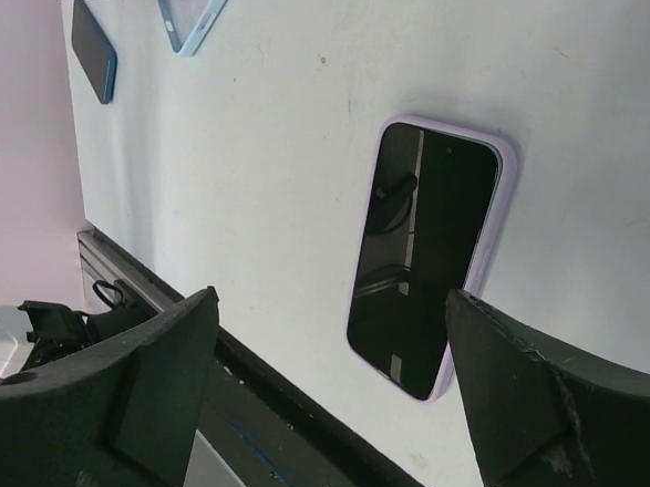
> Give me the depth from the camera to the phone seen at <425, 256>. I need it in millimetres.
Roughly 221 millimetres.
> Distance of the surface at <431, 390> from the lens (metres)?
Roughly 0.234 metres.
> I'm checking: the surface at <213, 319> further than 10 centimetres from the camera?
Yes.
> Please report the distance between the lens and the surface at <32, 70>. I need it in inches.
Roughly 26.5 inches.
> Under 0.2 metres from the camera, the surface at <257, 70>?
No.
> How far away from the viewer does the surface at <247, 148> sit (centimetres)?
Roughly 34.6 centimetres.
